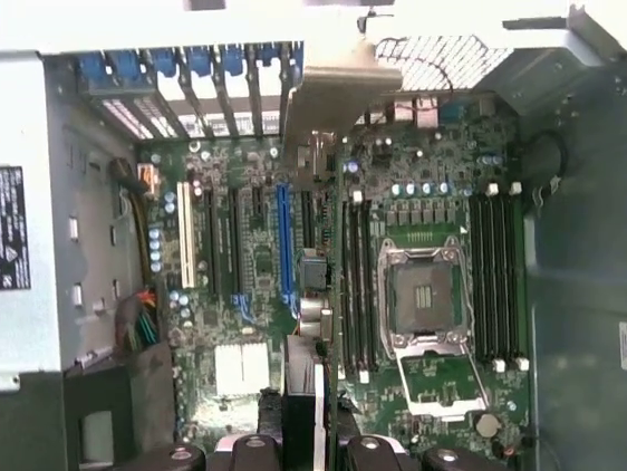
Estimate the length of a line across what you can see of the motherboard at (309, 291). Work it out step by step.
True size ≈ 31.0 cm
Opposite edges: (159, 301), (523, 278)
Apparent size = √((523 − 159)² + (301 − 278)²) = 365 px
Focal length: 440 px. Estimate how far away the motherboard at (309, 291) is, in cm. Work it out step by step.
Depth = focal length × true size ÷ apparent size = 440 × 31.0 ÷ 365 = 37.4 cm
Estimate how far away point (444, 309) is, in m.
0.375
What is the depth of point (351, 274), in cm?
37.3
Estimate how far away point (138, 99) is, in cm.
27.7
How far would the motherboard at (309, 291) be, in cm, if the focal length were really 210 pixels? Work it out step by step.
Depth = focal length × true size ÷ apparent size = 210 × 31.0 ÷ 365 = 17.8 cm
